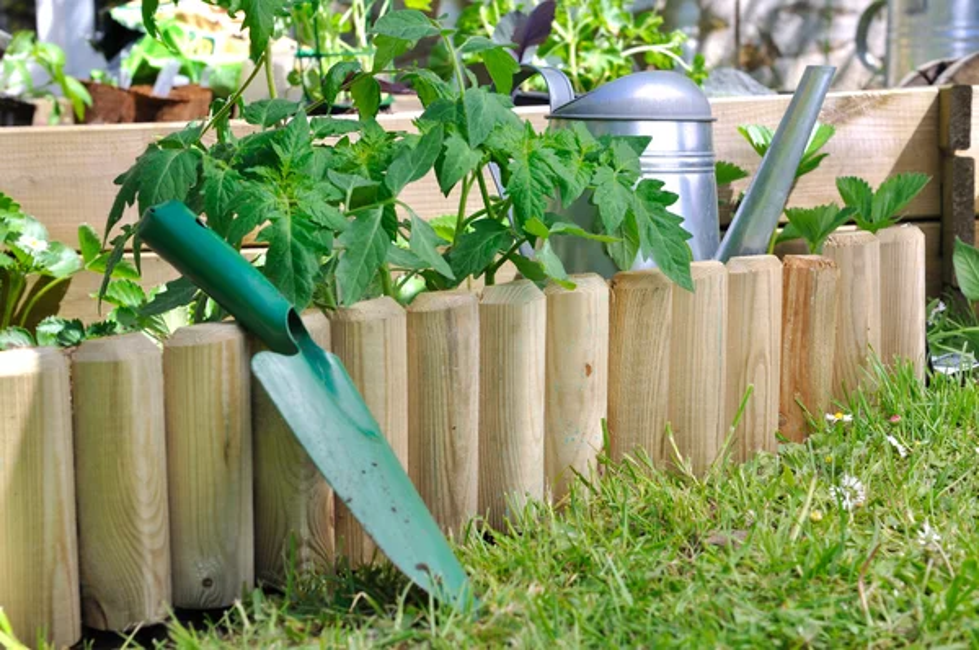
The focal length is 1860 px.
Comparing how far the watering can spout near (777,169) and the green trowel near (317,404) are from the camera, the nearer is the green trowel.
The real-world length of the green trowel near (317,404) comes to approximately 12.8 inches.
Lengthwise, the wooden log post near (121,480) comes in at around 7.4 inches.
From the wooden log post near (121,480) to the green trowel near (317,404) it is 5.3 inches.
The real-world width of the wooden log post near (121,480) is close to 2.2 inches.
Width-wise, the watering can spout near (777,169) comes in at 1.1 inches.
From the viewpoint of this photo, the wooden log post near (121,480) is 47.1 inches away.
